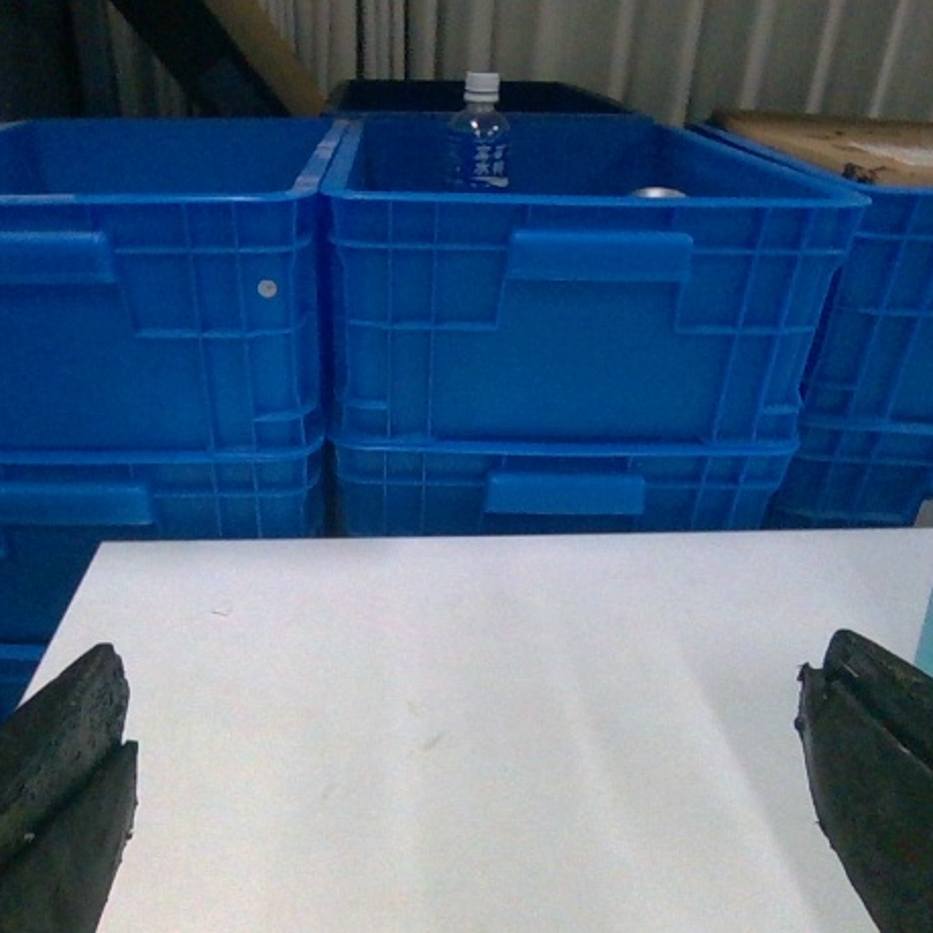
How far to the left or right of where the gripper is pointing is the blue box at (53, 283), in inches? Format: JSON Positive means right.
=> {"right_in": -7.7}
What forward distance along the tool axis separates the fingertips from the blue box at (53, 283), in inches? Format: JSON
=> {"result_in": 14.9}
